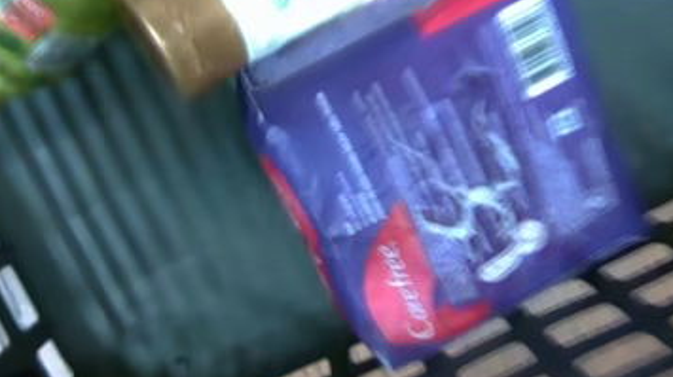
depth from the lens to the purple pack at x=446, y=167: 21 cm.
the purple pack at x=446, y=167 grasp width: 11 cm.
